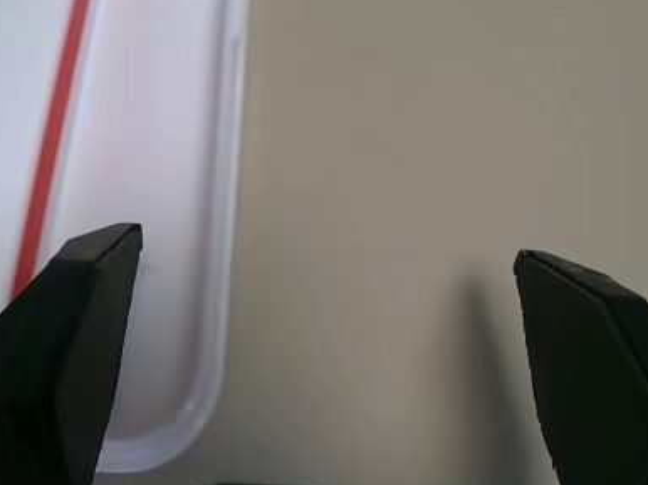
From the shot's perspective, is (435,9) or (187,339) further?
(435,9)

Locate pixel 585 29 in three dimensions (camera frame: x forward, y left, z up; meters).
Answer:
(0.169, -0.065, 0.053)

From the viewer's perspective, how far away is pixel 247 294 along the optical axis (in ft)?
0.426

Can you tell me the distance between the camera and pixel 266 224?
0.137 metres

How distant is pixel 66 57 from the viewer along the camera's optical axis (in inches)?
6.00

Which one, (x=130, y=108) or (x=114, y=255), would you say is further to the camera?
(x=130, y=108)

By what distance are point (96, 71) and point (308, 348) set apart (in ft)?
0.279

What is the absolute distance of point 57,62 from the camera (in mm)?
150

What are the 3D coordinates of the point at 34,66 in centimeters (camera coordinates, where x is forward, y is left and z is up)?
(14.9, 6.7, 4.1)

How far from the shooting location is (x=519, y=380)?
0.420 ft

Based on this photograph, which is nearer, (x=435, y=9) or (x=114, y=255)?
(x=114, y=255)

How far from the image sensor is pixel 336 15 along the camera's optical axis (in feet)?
0.536

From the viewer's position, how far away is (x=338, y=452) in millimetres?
119

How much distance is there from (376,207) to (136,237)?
5.1 cm

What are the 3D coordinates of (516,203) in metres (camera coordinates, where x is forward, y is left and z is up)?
(0.144, -0.041, 0.008)

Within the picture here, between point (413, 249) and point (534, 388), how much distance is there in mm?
37

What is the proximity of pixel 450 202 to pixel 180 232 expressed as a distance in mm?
57

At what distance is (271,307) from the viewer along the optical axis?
129mm

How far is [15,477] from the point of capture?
0.074m

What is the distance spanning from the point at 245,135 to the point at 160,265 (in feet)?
0.115
